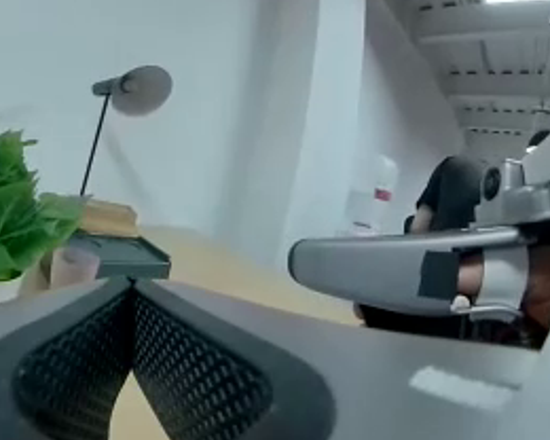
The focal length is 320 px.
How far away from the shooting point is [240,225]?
1.448 metres

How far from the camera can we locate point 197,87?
3.654 feet

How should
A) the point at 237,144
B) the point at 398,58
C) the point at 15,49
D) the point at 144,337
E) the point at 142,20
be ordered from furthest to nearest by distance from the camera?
1. the point at 398,58
2. the point at 237,144
3. the point at 142,20
4. the point at 15,49
5. the point at 144,337

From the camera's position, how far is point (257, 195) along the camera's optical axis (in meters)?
1.426

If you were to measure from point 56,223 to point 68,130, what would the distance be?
63.0 cm

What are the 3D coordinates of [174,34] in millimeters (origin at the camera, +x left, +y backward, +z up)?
(312, -975, 652)

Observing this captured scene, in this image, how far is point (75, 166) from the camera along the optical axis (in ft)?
2.681

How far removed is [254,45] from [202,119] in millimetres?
451

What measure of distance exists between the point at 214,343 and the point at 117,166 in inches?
39.35

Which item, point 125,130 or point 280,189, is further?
point 280,189

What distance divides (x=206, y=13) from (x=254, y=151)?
0.626 meters

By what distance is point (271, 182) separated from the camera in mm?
1400

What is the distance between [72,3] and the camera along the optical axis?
0.658 metres

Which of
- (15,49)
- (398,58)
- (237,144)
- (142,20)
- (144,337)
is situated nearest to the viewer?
(144,337)

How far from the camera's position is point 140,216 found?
1061 millimetres

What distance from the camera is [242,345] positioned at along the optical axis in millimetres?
79

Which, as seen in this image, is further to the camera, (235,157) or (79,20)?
(235,157)

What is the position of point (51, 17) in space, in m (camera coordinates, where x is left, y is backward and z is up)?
(0.590, -0.623, 0.569)

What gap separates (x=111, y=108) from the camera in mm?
859

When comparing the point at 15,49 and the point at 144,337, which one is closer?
the point at 144,337

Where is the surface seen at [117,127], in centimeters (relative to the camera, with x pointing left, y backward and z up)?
(48.2, -89.7, 28.3)

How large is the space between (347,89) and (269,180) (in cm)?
62.7

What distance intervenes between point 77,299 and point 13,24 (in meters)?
0.934
